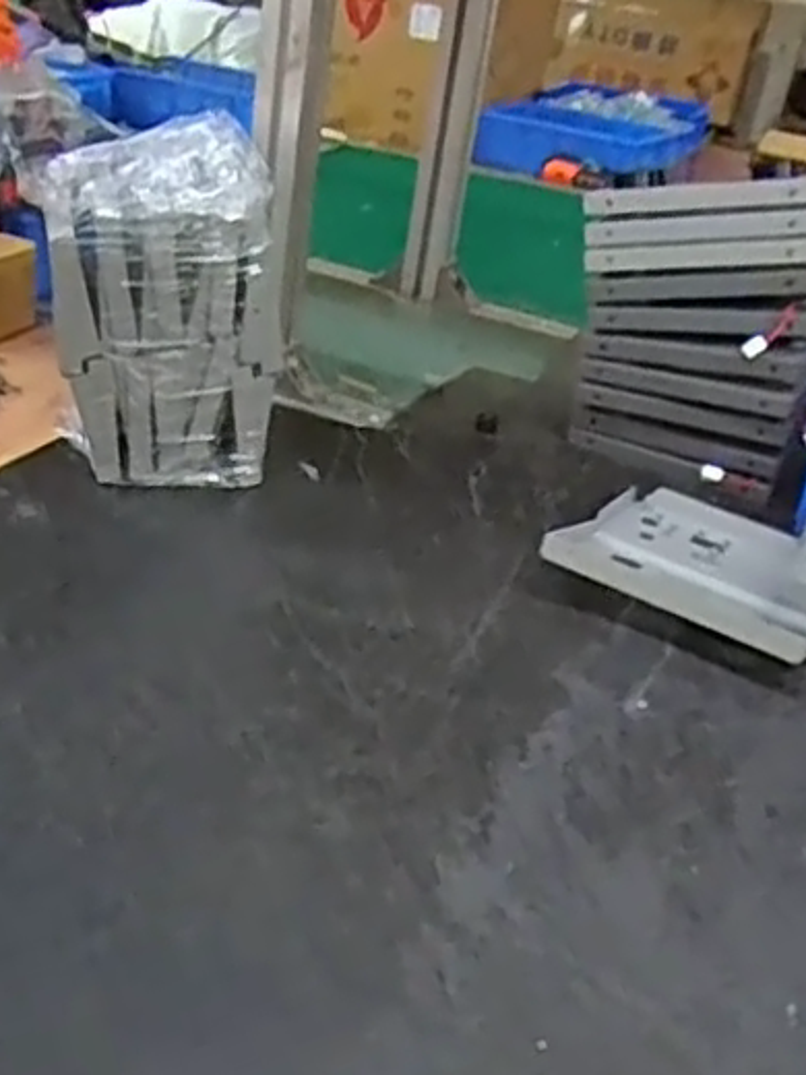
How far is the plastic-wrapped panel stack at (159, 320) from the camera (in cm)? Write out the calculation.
Edge pixels: (157, 125), (176, 487)
Physical span ≈ 25.3 cm
Apparent span = √((176 - 157)² + (487 - 125)²) = 362 px
Focal length ≈ 1200 px
Depth = focal length × physical span / apparent span = 1200 × 25.3 / 362 = 83.9 cm
